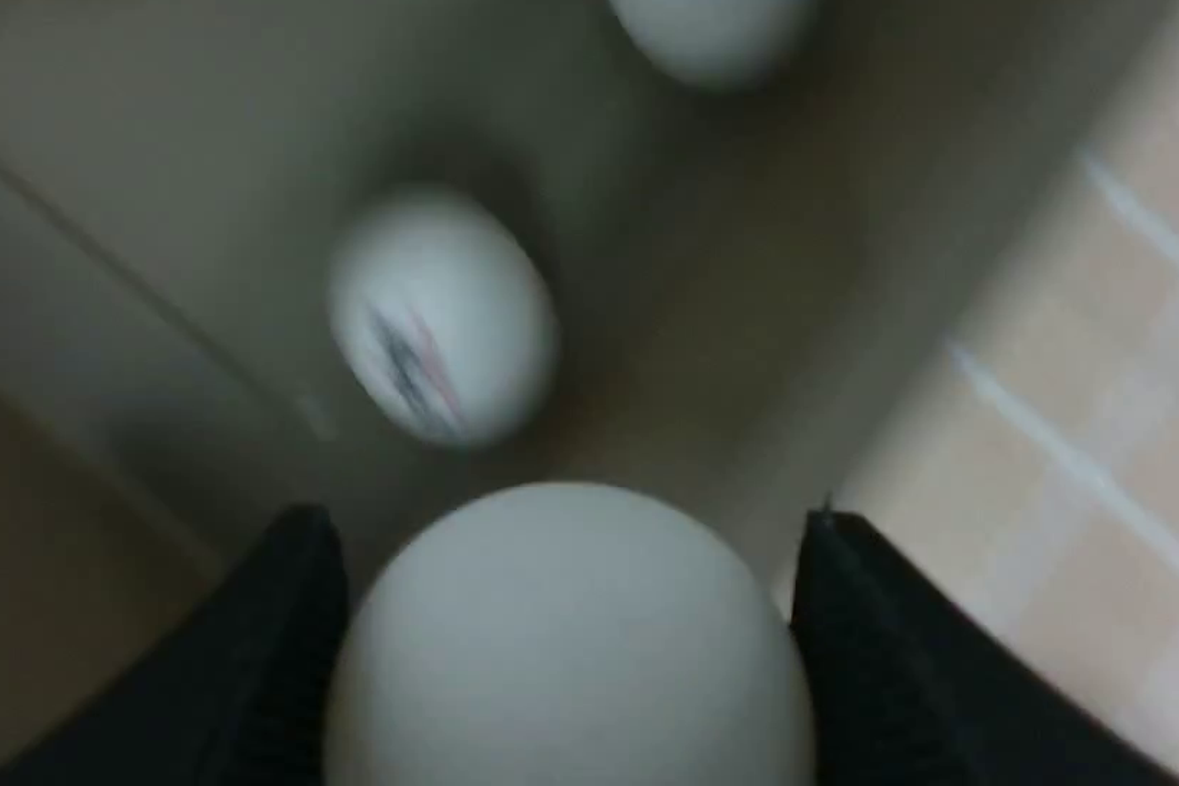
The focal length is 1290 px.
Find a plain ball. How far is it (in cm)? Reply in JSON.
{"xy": [572, 654], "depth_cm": 9.3}
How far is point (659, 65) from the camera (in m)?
0.258
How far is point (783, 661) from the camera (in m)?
0.101
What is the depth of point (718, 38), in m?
0.240
